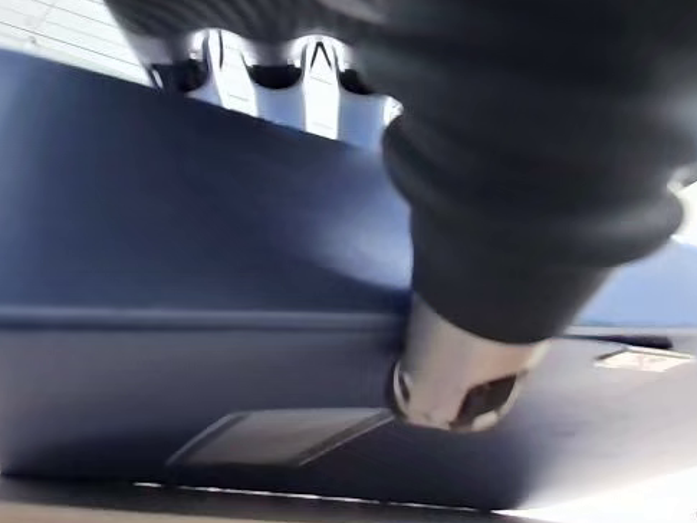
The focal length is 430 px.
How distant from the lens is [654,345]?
0.391 feet

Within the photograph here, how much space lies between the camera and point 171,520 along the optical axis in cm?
10.5

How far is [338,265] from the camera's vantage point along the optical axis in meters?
0.094

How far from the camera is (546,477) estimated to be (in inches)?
7.85

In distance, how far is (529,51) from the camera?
0.148 ft

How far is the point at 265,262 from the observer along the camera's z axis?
0.089 meters

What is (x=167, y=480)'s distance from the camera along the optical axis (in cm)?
14.6

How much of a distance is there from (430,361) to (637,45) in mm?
62

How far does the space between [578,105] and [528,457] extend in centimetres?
16.6

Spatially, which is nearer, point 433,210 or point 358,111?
point 433,210

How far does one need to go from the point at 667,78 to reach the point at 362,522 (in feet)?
0.470

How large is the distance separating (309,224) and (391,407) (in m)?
0.052

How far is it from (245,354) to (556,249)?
6.3cm

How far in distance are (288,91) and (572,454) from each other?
178 mm

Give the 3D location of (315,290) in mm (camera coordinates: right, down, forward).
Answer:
(-7, 6, 89)

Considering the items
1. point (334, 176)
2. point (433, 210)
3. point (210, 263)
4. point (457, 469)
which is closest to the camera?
point (433, 210)

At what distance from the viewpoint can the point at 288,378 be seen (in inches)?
3.98

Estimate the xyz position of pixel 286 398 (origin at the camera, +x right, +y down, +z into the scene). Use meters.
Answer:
(-0.015, 0.034, 0.108)

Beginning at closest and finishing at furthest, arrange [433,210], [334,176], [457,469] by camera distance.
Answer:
[433,210] < [334,176] < [457,469]

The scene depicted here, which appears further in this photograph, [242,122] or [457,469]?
[457,469]

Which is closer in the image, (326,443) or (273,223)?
(273,223)

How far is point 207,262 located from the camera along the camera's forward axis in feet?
0.277

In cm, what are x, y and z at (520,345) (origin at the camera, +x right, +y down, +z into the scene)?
(3.1, 1.5, 7.8)
